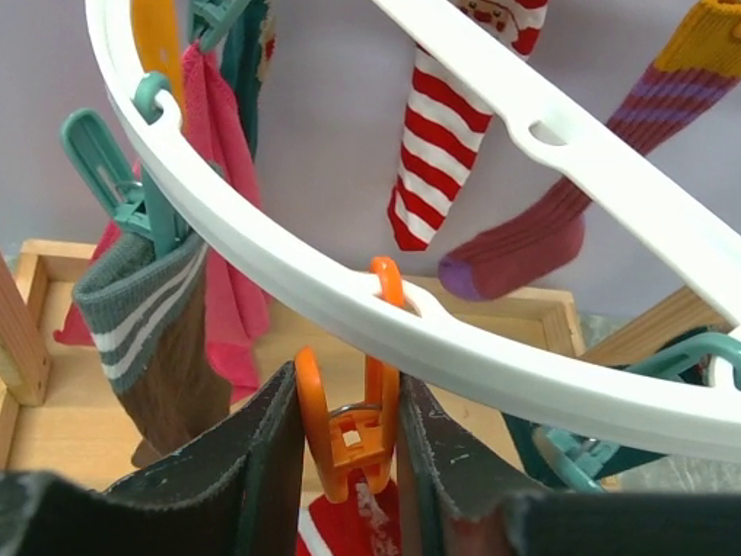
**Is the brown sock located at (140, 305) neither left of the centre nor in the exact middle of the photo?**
No

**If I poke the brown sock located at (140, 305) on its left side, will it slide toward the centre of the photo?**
Yes

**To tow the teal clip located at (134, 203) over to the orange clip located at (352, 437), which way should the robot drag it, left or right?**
Right

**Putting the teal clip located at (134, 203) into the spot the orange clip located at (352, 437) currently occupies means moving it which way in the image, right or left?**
Right

